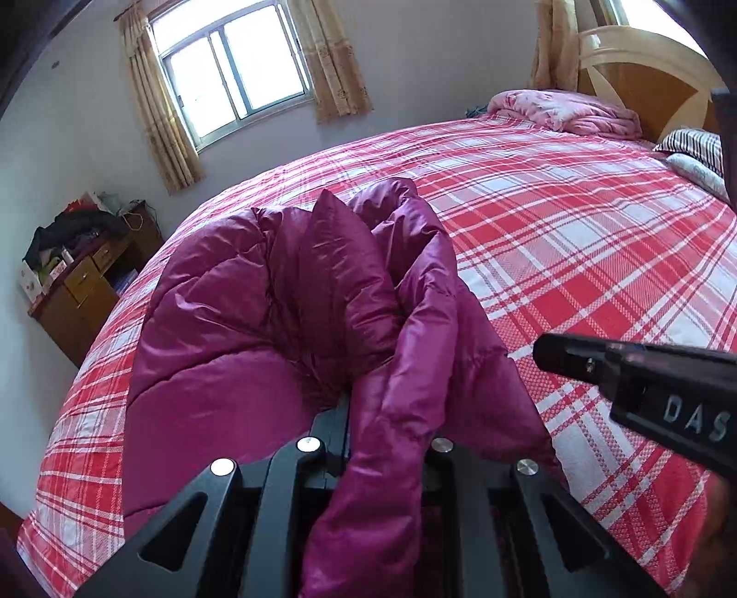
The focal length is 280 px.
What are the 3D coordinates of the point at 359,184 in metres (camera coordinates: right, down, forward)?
(-0.021, -0.257, 0.511)

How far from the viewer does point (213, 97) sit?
128.8 centimetres

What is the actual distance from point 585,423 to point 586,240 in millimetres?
202

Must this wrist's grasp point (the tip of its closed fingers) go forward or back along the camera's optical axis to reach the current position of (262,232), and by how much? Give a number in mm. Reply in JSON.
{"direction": "forward", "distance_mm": 36}

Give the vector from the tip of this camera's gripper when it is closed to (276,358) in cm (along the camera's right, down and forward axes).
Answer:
(-4.8, -1.3, 0.6)

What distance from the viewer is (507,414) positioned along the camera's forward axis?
102mm

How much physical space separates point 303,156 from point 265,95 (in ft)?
1.851

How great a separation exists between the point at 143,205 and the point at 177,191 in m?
0.324

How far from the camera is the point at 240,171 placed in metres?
1.653

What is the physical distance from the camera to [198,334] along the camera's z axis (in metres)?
0.132

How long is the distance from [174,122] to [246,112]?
0.529 meters

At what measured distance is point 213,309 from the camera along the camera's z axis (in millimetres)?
138

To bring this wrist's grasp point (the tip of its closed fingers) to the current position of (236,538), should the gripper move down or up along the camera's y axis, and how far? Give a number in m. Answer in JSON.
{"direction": "down", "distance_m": 0.021}

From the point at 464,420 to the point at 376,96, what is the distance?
6.645 feet

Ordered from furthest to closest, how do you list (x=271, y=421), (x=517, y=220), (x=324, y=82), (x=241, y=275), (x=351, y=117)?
(x=351, y=117) → (x=324, y=82) → (x=517, y=220) → (x=241, y=275) → (x=271, y=421)

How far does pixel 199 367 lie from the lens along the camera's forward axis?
12.3cm

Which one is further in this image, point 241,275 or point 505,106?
point 505,106

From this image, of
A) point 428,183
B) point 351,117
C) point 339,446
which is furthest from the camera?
point 351,117

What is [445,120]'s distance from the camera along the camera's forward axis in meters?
1.612

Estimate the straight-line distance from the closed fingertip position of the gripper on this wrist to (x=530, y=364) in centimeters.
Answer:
10.4

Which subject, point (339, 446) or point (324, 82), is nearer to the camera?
point (339, 446)

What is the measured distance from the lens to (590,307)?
0.169 meters

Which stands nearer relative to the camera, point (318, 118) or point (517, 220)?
point (517, 220)

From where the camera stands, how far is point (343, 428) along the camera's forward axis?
87mm

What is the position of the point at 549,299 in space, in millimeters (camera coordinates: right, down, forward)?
(139, -13, 187)

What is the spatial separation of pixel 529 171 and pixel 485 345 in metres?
0.420

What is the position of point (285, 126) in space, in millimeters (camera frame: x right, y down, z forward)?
(-573, -1280, 1537)
